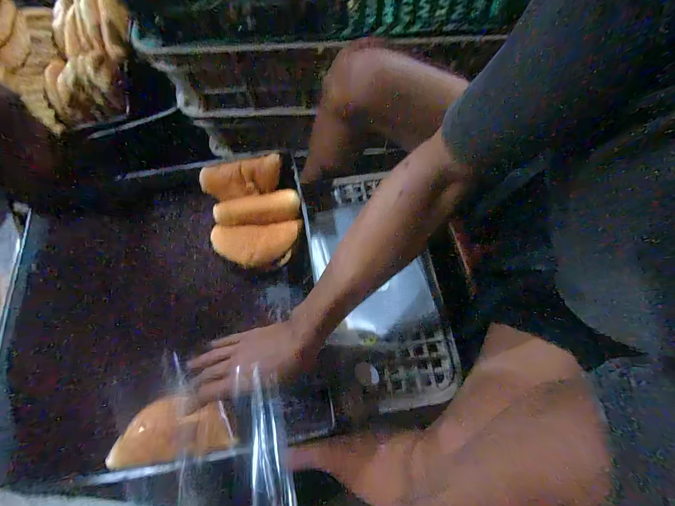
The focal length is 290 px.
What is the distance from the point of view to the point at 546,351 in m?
0.32

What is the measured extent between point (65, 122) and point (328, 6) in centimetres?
58.1

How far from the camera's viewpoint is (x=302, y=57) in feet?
1.53

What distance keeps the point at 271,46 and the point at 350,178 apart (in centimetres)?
24.5

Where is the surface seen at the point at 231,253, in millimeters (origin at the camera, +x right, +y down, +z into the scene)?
(-173, 1, 478)

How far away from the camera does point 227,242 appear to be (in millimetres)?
483

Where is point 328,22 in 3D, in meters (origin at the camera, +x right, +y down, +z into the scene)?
(-0.014, -0.330, 0.421)

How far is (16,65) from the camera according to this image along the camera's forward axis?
603 millimetres

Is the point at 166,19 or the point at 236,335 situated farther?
the point at 166,19

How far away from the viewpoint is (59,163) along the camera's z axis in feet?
1.74

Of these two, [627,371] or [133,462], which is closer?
[627,371]

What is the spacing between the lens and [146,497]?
41.6 centimetres

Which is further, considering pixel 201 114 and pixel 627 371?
pixel 201 114

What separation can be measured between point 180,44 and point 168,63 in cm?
4.4

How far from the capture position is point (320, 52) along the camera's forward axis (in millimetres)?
460

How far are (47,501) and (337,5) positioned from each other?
730mm

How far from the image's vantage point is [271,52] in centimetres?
45.0

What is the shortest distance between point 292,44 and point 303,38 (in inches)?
0.72

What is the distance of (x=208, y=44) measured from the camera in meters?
0.44

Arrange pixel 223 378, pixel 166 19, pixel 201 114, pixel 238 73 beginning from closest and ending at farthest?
pixel 223 378
pixel 166 19
pixel 238 73
pixel 201 114

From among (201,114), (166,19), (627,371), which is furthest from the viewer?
(201,114)

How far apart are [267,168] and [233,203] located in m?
0.09

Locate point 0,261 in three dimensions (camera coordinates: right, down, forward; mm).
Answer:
(-546, 15, 474)
